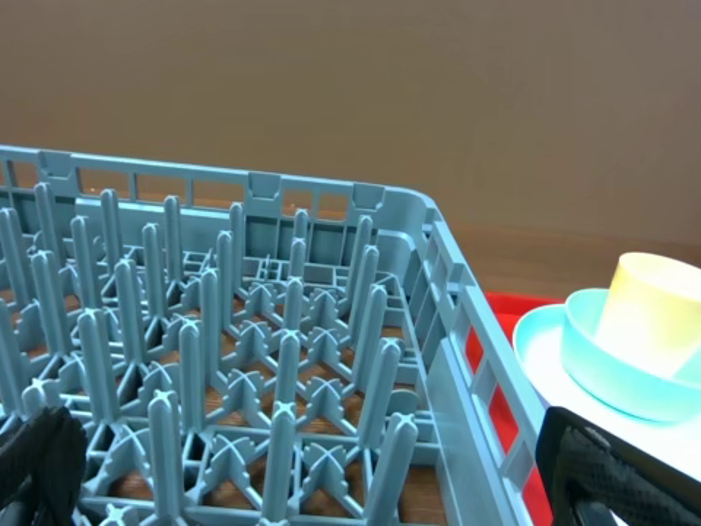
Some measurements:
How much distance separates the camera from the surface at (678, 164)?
63.0 cm
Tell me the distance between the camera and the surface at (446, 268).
34.7 cm
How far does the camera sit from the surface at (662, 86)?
57.8 cm
